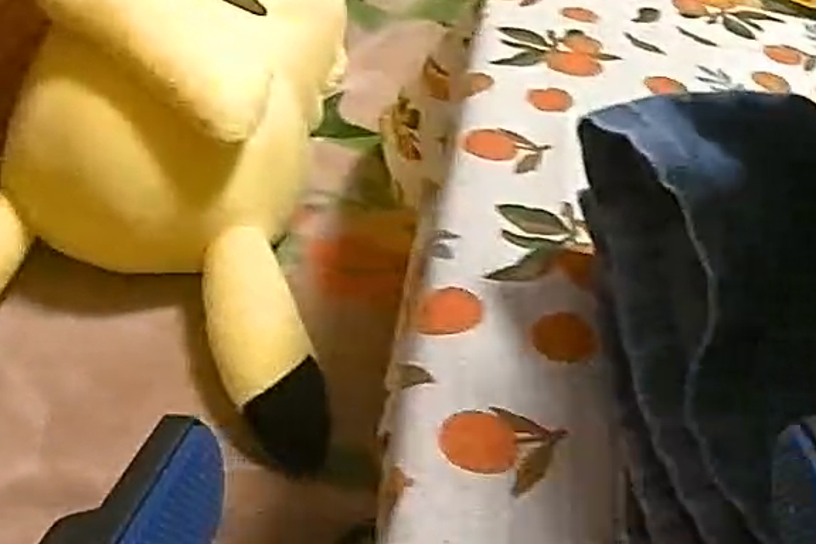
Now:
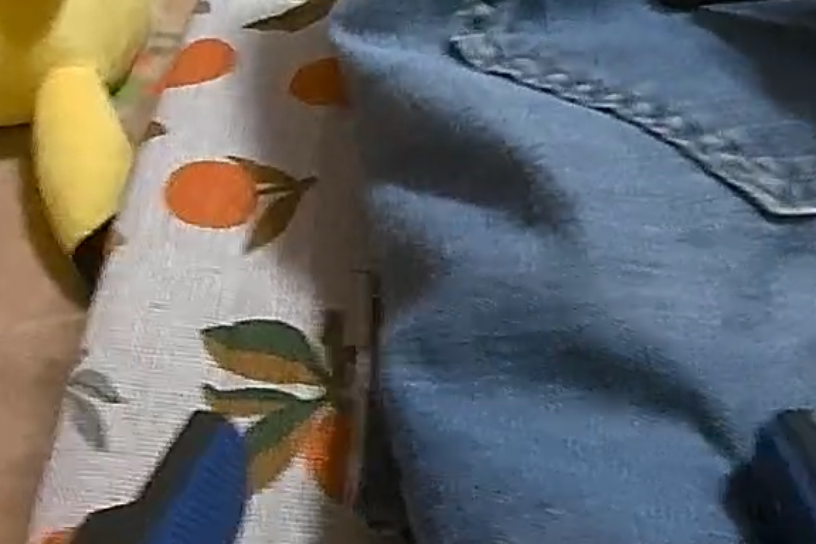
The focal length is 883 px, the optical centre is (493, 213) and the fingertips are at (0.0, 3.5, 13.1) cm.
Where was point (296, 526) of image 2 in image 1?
out of view
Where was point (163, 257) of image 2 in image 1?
[445, 498]
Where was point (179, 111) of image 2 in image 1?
[440, 360]
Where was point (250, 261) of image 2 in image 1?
[518, 503]
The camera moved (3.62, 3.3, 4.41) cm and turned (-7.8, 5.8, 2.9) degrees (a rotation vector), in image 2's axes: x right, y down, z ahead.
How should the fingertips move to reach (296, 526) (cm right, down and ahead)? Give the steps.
Same point in image 1: out of view, so can't triangulate
Depth ≈ 13.6 cm
Right of the camera ≈ -3.2 cm
Down from the camera ≈ 5.1 cm
From the fingertips = (right, down, depth) - fingertips = (-3.2, 5.1, 13.6) - (0.0, 3.5, 13.1) = (-3.2, 1.6, 0.5) cm
Is that point where the fingertips would close? maybe
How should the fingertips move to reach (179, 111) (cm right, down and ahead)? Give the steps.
Same point in image 1: (440, 360)
Lens distortion: too large to triangulate
Depth ≈ 20.0 cm
Right of the camera ≈ -7.5 cm
Down from the camera ≈ -2.4 cm
From the fingertips = (right, down, depth) - fingertips = (-7.5, -2.4, 20.0) - (0.0, 3.5, 13.1) = (-7.5, -5.9, 6.9) cm
Is that point where the fingertips would close? no
